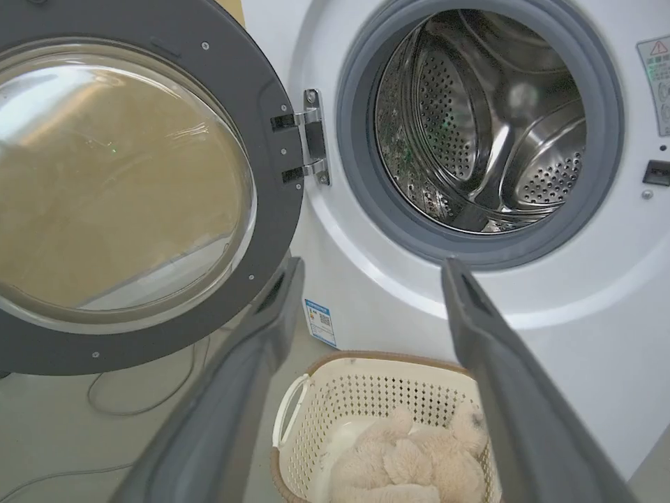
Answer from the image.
The spot at pixel (66, 449) sits 67 centimeters from the camera.
The spot at pixel (162, 144) sits 39 centimeters from the camera.
The spot at pixel (653, 270) sits 30 centimeters from the camera.
The spot at pixel (306, 68) sits 48 centimeters from the camera.
The spot at pixel (182, 286) sits 43 centimeters from the camera.
The spot at pixel (547, 152) sits 66 centimeters from the camera.
